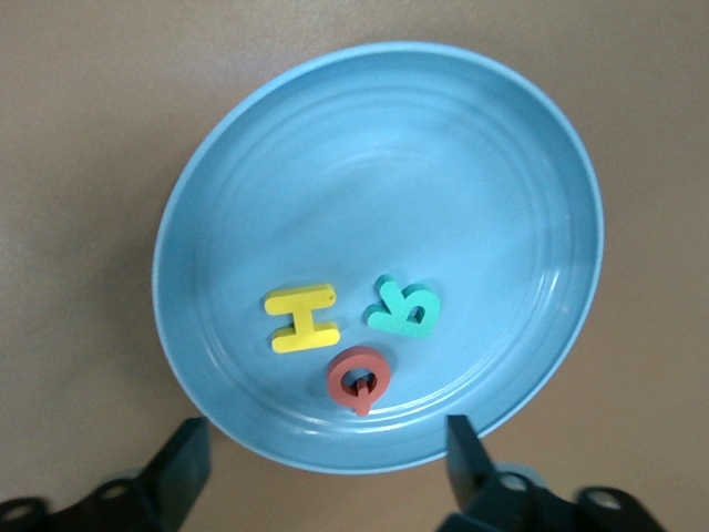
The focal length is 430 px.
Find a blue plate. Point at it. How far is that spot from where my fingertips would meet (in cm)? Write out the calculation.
Where the fingertips would meet: at (328, 423), depth ≈ 16.4 cm
Blue plate: at (476, 166), depth ≈ 19.1 cm
Ahead = object depth - fingertip depth = 19.1 - 16.4 = 2.7 cm
Right of the fingertips ≈ 6.4 cm
Down from the fingertips ≈ -10.5 cm
Distance = sqrt(ahead^2 + right^2 + down^2) = sqrt(2.7^2 + 6.4^2 + (-10.5)^2) = 12.6 cm
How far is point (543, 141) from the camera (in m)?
0.183
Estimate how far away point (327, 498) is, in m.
0.252
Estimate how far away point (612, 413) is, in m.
0.279
